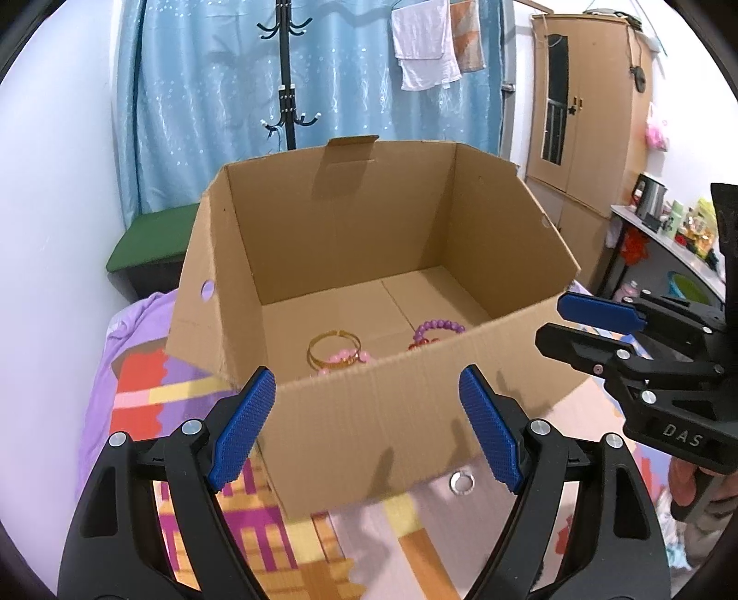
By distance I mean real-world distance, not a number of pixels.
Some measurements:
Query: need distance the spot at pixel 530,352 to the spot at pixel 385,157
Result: 277 mm
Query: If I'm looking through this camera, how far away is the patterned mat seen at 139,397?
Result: 272 mm
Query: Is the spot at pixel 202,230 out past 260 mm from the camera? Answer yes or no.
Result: No
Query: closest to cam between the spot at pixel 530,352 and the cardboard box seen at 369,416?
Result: The cardboard box seen at 369,416
